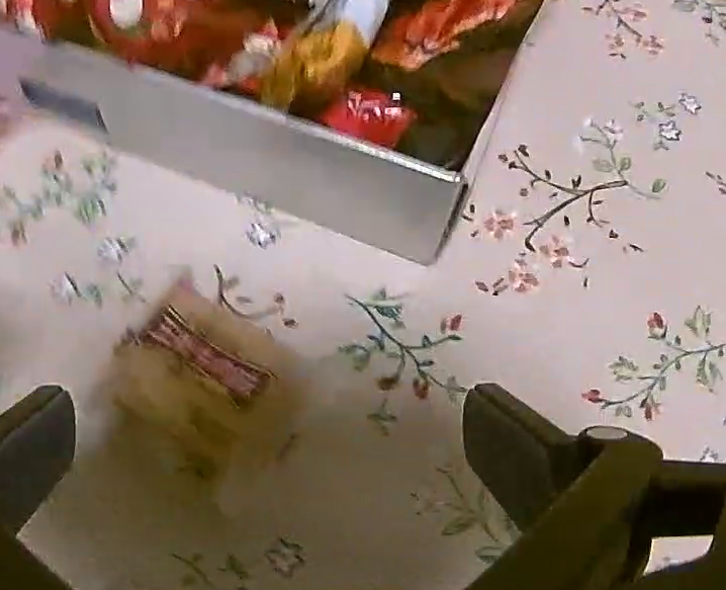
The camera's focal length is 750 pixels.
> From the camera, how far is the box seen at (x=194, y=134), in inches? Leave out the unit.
8.2
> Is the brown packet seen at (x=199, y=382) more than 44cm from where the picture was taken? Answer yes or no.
No
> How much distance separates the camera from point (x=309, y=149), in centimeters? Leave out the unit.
19.6
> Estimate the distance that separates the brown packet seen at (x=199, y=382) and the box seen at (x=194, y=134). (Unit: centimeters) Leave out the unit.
7.3
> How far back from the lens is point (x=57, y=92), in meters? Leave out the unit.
0.210
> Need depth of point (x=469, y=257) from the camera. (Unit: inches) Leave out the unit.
9.0
